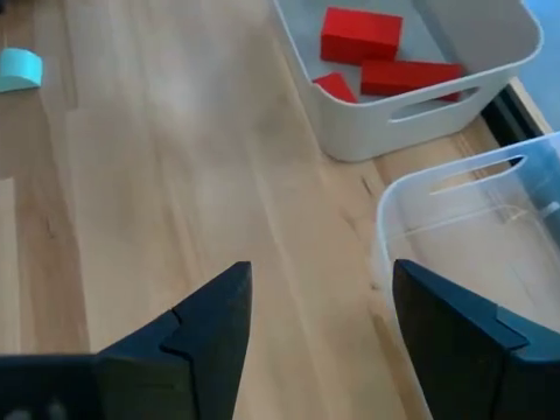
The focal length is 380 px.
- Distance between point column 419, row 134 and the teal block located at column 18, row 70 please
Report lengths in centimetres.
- Approximately 33 centimetres.
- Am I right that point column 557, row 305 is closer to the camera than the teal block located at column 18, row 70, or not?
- yep
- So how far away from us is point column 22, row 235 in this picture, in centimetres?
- Maybe 28 centimetres.
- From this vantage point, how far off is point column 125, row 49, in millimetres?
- Looks like 338 millimetres.
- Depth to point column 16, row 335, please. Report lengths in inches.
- About 10 inches from the camera.
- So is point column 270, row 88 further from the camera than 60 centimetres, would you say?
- nope
